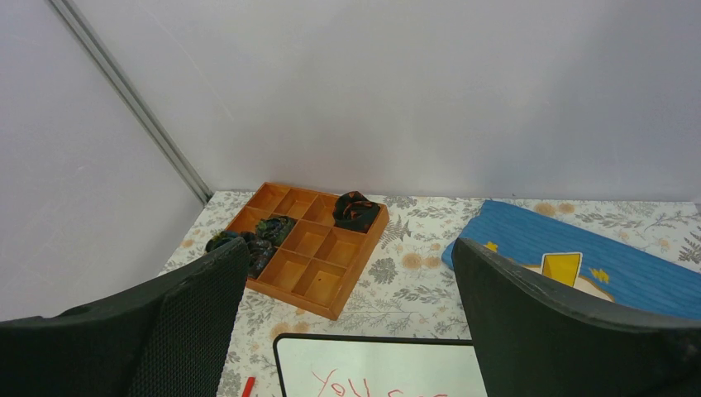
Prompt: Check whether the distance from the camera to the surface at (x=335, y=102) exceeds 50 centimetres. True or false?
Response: True.

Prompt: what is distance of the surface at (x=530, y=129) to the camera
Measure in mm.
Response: The depth is 640 millimetres.

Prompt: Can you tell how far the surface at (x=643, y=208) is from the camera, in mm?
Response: Approximately 672 millimetres.

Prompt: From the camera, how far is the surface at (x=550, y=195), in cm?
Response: That's 73.6 centimetres.

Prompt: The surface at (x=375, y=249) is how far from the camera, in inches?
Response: About 29.7 inches.

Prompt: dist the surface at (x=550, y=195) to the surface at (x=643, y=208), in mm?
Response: 159 millimetres or so.

